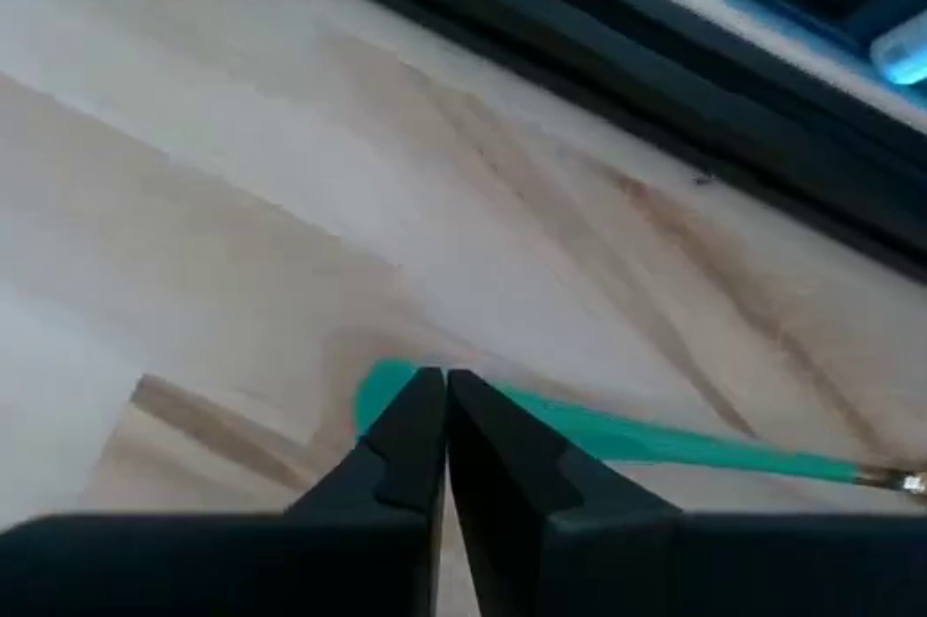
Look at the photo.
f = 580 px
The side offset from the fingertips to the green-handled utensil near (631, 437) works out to 0.043 m to the right.
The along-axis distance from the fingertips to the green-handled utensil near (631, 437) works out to 0.019 m.
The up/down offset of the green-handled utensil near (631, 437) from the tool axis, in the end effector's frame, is 0.021 m down.
